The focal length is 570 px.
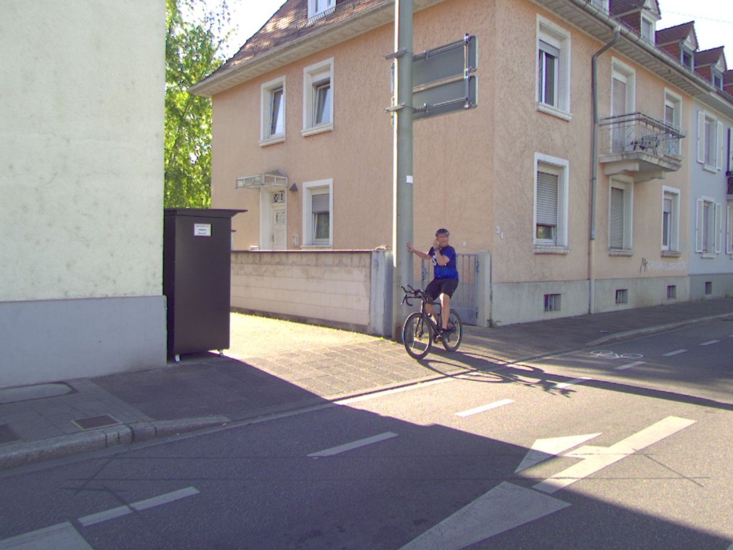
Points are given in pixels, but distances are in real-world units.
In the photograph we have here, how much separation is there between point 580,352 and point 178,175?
2172 centimetres

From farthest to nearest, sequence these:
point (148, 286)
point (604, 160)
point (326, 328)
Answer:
point (604, 160)
point (326, 328)
point (148, 286)

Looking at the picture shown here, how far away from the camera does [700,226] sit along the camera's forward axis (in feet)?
73.0

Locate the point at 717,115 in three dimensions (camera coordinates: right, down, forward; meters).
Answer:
(13.65, -6.05, 23.81)

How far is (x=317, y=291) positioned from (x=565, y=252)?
22.8ft

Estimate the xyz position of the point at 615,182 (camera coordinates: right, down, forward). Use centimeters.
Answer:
(697, -254, 1691)

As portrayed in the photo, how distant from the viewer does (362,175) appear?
49.5ft

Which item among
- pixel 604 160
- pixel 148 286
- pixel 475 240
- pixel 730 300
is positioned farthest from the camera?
pixel 730 300

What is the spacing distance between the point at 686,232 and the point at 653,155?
6.52 metres

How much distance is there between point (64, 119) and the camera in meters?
6.06

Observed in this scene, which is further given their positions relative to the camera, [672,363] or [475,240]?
[475,240]

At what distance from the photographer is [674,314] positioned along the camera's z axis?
15.7 meters

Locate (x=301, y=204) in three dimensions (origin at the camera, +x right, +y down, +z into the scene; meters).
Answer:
(-1.97, -2.02, 16.89)

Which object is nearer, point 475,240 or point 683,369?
point 683,369

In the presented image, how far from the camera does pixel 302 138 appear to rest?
55.1 ft

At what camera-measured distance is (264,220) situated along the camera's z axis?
18306 mm

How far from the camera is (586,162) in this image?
1544 centimetres

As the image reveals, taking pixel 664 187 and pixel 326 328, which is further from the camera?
pixel 664 187

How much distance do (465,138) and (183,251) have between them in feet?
25.5

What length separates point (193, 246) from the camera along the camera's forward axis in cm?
730

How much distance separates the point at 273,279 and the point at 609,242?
9770 mm

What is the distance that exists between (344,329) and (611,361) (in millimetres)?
4288

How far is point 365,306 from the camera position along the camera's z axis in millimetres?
10347
